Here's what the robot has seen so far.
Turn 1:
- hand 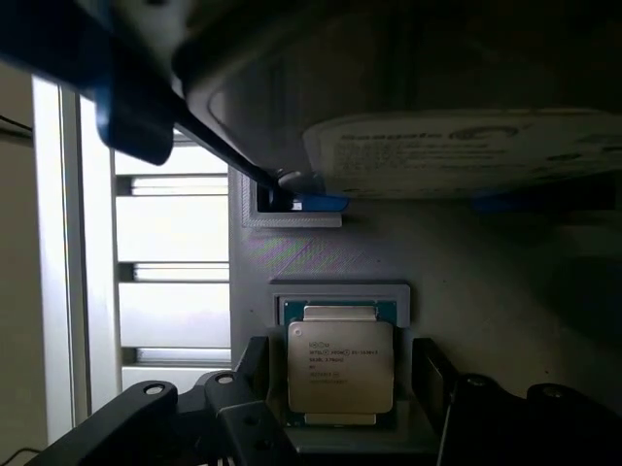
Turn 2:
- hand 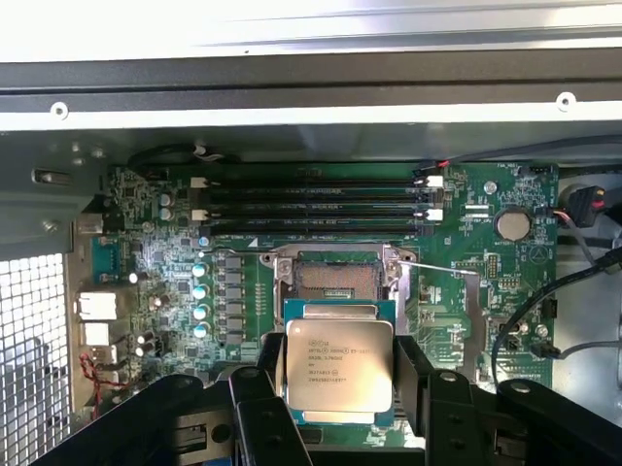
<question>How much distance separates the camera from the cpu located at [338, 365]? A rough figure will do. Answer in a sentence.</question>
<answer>That's 141 mm.</answer>
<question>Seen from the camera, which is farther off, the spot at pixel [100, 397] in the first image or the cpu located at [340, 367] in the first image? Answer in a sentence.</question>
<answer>It would be the spot at pixel [100, 397] in the first image.</answer>
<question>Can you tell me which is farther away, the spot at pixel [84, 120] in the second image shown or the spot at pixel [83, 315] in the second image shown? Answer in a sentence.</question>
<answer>The more distant is the spot at pixel [83, 315] in the second image shown.</answer>
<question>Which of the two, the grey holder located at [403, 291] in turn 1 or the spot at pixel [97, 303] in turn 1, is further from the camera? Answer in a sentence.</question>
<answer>The spot at pixel [97, 303] in turn 1 sits farther back.</answer>
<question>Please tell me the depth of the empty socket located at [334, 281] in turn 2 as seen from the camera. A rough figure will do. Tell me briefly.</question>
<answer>Approximately 254 mm.</answer>
